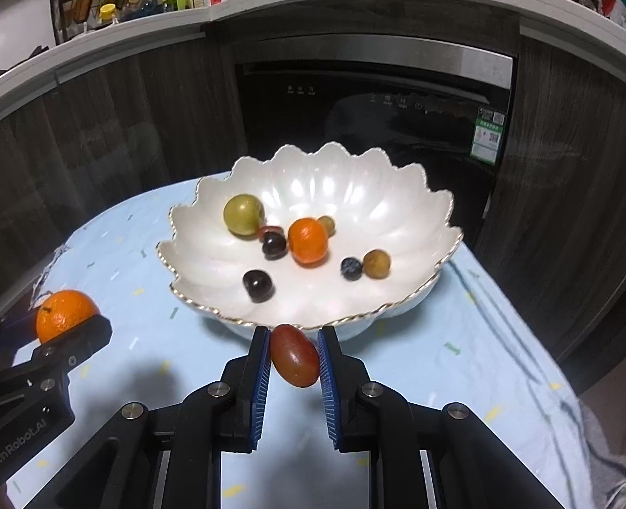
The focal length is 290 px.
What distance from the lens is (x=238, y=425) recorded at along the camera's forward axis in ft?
0.209

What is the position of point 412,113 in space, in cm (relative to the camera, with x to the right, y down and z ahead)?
(16.8, -23.0, 41.4)

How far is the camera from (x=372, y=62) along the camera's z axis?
0.398 meters

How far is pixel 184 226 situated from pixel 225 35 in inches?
21.66

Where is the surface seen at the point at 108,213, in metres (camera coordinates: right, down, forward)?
(-0.365, -0.076, 0.416)

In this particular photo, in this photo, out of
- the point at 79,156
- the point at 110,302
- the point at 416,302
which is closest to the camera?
the point at 416,302

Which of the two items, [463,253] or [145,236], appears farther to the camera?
[145,236]

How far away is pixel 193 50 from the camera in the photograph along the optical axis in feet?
1.646

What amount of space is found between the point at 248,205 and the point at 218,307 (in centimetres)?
12.6

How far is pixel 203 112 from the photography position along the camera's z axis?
0.610 meters

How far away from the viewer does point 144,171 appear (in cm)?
55.1

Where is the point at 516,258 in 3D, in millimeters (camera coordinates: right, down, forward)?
(369, 7, 424)

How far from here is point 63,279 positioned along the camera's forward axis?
0.961 ft

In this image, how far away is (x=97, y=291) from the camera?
0.920 feet

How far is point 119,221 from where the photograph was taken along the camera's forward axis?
0.395 metres

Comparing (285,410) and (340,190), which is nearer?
(285,410)

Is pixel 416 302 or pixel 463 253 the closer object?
pixel 416 302

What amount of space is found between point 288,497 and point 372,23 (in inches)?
22.81

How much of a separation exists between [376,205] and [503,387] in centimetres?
24.3

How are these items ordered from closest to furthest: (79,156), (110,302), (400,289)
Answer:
(400,289)
(110,302)
(79,156)

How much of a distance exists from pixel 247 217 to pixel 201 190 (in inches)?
2.81

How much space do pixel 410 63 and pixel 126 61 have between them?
0.538 m

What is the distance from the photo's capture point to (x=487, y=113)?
1.085 ft
